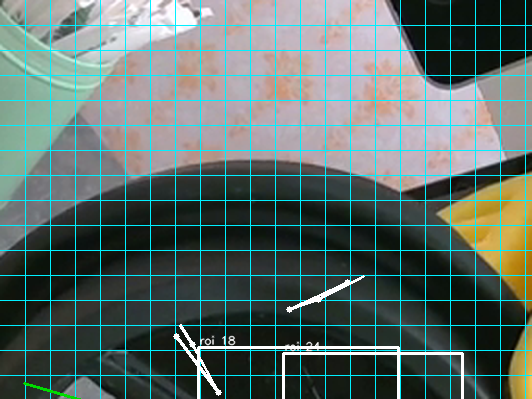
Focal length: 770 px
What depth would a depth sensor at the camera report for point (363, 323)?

3.1 in.

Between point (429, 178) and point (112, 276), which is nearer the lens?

Point (112, 276).

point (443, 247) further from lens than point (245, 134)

No.

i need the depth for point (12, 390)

3.2 in.

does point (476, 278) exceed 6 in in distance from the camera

No.

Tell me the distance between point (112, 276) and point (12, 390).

0.7 in.

